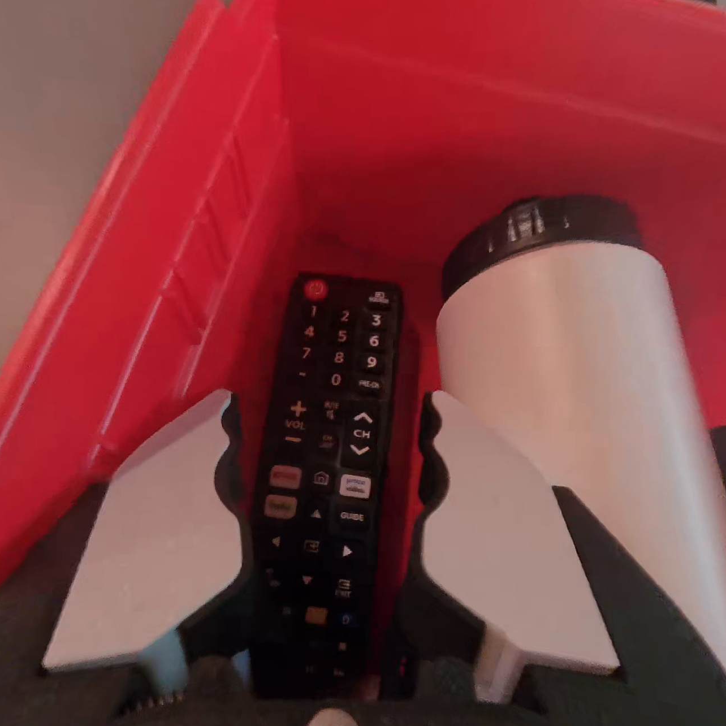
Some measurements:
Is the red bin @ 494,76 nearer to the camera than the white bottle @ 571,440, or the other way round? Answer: Comparing the white bottle @ 571,440 with the red bin @ 494,76, the nearer to the camera is the white bottle.
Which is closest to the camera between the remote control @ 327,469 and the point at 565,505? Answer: When the remote control @ 327,469 and the point at 565,505 are compared by distance to the camera, the closer is the point at 565,505.
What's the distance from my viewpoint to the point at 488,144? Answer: The distance between the lens and the point at 488,144 is 168 mm.
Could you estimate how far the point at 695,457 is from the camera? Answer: The camera sees the point at 695,457 at a depth of 113 mm.
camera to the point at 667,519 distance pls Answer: The point at 667,519 sits 104 mm from the camera.
